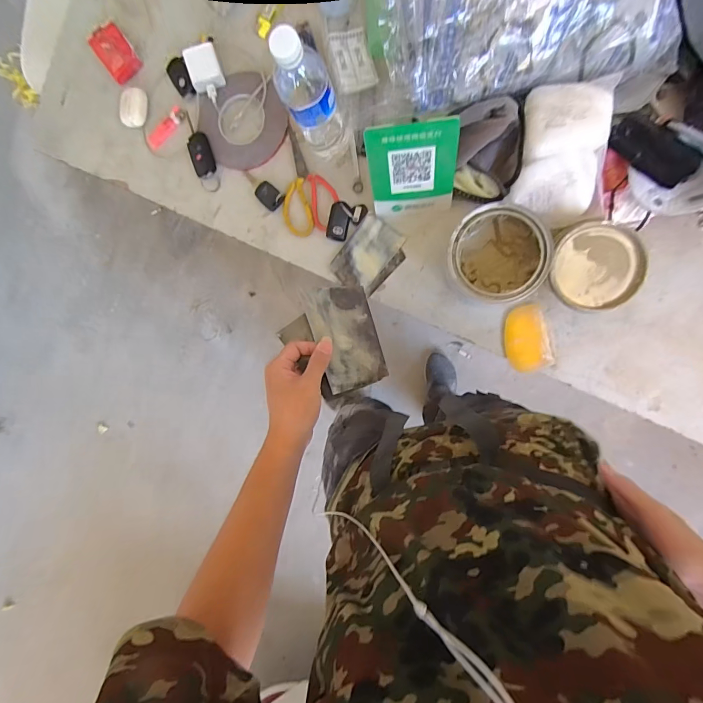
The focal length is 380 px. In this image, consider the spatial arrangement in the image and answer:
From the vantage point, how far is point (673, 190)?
0.50 metres

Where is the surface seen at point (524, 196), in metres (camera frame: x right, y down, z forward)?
(0.246, -0.222, 0.547)

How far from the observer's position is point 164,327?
4.608 ft

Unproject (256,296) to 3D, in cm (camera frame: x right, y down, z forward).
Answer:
(-34.4, -19.9, 139.1)

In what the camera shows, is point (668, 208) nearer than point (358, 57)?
Yes

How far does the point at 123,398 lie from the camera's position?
1414mm

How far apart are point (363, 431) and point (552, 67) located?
592 mm

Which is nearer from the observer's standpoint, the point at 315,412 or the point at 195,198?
the point at 315,412

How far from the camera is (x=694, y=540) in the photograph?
35.0cm

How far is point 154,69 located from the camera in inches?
25.33

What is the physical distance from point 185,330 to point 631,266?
1325 mm

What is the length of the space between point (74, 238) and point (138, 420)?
2.394 feet

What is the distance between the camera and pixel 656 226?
540mm

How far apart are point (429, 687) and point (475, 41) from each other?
24.13 inches

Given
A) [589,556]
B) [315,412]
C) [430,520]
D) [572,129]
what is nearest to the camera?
[589,556]

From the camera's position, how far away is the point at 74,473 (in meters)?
1.48

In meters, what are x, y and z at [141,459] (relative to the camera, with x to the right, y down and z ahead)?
(-0.780, 0.402, 1.427)

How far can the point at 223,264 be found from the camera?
1.40 m

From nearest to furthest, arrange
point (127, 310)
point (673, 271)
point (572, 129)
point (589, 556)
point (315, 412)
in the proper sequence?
point (589, 556) → point (315, 412) → point (572, 129) → point (673, 271) → point (127, 310)

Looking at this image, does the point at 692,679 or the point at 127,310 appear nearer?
the point at 692,679

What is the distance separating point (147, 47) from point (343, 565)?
85.5 centimetres

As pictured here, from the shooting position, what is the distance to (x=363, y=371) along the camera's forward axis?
47.6 cm

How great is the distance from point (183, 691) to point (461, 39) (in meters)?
0.67
